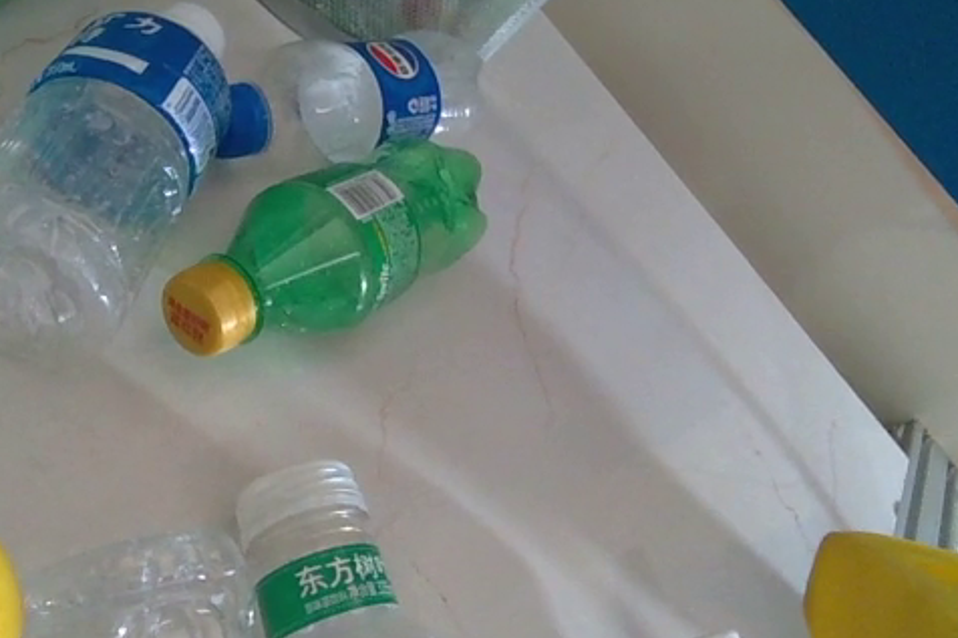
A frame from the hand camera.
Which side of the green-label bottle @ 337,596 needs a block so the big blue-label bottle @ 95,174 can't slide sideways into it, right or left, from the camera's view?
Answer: left
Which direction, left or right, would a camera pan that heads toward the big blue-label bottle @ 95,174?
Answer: left
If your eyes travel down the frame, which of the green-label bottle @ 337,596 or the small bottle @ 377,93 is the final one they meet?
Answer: the green-label bottle
